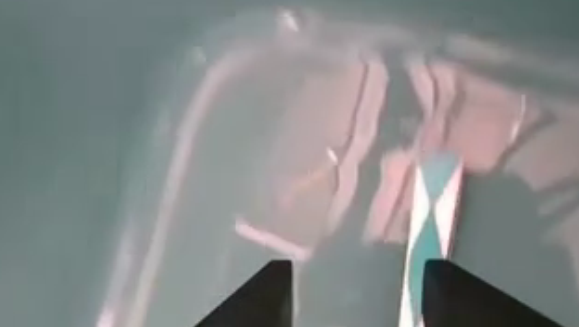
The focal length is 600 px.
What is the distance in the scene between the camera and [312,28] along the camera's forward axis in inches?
6.85

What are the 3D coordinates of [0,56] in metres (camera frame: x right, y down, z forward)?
(-0.098, -0.036, 0.207)

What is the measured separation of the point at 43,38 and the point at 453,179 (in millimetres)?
140

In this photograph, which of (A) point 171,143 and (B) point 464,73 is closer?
(B) point 464,73

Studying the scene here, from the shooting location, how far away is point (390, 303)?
16.1 centimetres

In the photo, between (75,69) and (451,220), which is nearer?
(451,220)

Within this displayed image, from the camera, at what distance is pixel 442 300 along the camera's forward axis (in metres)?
0.09

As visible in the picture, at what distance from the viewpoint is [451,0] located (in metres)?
0.16

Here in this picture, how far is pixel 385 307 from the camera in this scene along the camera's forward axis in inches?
6.34

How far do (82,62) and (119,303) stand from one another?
0.08 meters

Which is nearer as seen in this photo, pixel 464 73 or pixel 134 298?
pixel 464 73

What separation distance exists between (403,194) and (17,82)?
0.13 metres

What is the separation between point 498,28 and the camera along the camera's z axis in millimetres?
159

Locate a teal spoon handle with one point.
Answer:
[414, 281]

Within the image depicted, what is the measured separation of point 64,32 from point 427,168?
0.13 meters

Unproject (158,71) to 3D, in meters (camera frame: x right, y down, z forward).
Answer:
(-0.040, -0.028, 0.187)

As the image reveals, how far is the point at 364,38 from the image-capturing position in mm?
169

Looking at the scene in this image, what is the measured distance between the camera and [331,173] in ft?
0.55
